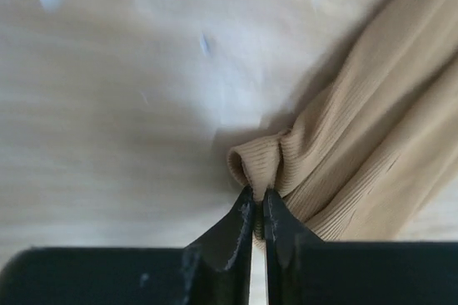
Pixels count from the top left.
Only counting the approach direction, the ribbed tan cloth at (x=435, y=75) is forward of the fingertip plane by seven centimetres.
Relative to the gripper, the ribbed tan cloth at (x=435, y=75) is on the right.
